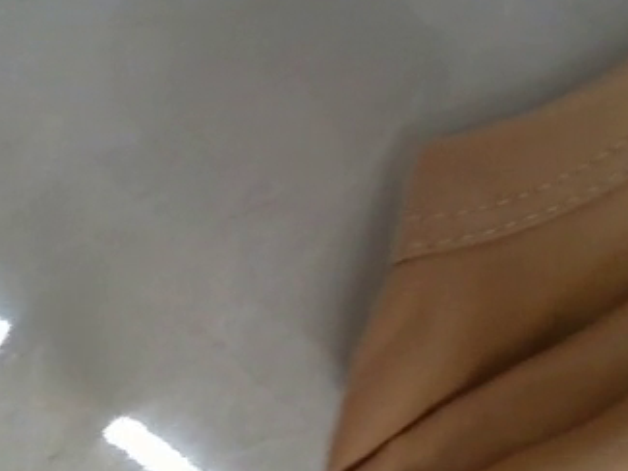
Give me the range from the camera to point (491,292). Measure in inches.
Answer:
Somewhere near 4.3 inches.
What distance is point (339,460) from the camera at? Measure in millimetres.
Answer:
Approximately 114 millimetres.
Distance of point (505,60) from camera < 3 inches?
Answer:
Nope
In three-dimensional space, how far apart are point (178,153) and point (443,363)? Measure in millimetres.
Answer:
48 millimetres or so.
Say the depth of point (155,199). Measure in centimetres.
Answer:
Looks like 10.1 centimetres.
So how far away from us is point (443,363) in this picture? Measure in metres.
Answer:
Estimated at 0.111 metres.
